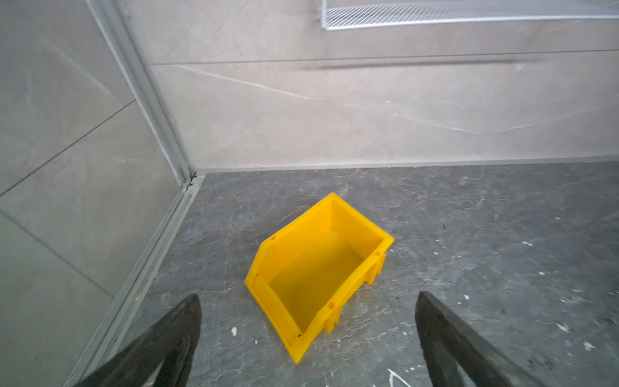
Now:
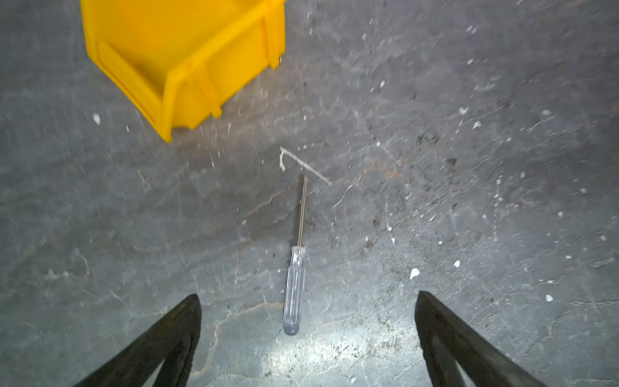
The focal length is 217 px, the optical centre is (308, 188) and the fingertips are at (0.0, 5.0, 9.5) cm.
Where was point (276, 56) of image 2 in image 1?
[373, 277]
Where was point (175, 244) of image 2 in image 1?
out of view
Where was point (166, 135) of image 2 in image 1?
[298, 360]
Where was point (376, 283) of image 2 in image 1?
out of view
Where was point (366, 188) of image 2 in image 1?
out of view
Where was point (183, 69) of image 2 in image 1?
[328, 309]
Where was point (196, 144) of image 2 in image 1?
[312, 361]
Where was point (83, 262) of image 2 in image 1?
out of view
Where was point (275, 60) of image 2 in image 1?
[372, 279]
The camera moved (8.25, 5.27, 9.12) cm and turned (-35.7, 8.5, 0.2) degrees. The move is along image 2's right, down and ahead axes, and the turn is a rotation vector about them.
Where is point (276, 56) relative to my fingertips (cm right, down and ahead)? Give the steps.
Same point in image 1: (373, 277)
Lens distortion: small, but non-square pixels can throw off triangulation
Depth by eye ~ 24.6 cm
Right of the camera ~ -3.7 cm
Down from the camera ~ -14.0 cm
From the fingertips = (right, down, depth) - fingertips = (-3.7, -14.0, 24.6) - (0.0, 5.0, 9.5) = (-3.7, -19.0, 15.1) cm
If I closed now, would that point be between the fingertips? no
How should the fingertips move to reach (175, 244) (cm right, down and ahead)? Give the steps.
Same point in image 1: out of view, so can't triangulate
Depth by eye ~ 21.9 cm
Right of the camera ~ -13.4 cm
Down from the camera ~ 5.3 cm
From the fingertips = (right, down, depth) - fingertips = (-13.4, 5.3, 21.9) - (0.0, 5.0, 9.5) = (-13.4, 0.3, 12.4) cm
If I closed now, would that point be between the fingertips? no
